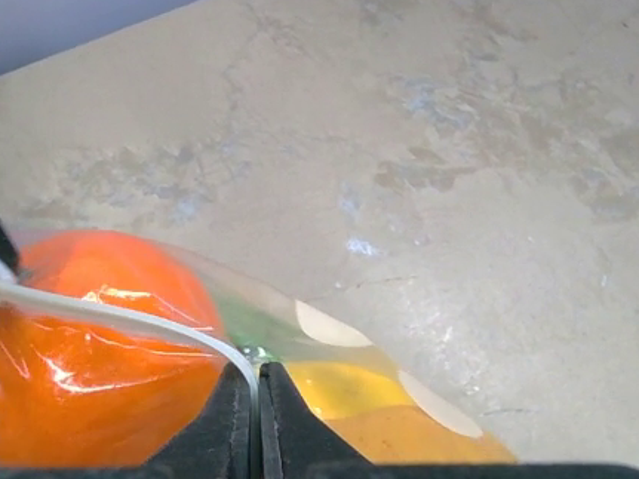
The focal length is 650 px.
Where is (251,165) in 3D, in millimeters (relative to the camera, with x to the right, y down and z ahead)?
(-55, -58, 506)

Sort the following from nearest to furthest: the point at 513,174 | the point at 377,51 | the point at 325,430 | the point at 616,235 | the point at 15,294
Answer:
the point at 325,430 < the point at 15,294 < the point at 616,235 < the point at 513,174 < the point at 377,51

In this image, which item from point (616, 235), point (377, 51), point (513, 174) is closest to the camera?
point (616, 235)

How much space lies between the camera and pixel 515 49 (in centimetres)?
56.3

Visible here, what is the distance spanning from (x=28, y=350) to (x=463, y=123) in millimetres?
429

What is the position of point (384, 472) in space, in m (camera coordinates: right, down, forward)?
(0.003, 0.013, 0.035)

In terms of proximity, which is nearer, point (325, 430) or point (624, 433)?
point (325, 430)

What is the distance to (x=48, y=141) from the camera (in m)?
0.53

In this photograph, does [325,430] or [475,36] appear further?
[475,36]

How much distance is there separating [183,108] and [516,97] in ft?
0.90

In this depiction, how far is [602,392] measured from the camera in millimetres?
395

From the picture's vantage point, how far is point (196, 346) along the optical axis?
15.0cm

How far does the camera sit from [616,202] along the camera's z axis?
1.547ft

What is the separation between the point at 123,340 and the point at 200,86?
441 mm

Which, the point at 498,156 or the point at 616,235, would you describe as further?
the point at 498,156

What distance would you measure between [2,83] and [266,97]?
0.825 ft

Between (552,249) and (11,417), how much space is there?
0.39m

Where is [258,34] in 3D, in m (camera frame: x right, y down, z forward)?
(-0.057, -0.187, 0.592)

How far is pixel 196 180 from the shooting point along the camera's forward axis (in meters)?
0.50

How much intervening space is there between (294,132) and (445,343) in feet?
0.69

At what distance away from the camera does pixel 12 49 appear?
603mm

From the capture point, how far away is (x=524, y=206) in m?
0.47

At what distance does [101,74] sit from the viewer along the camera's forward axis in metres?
0.58
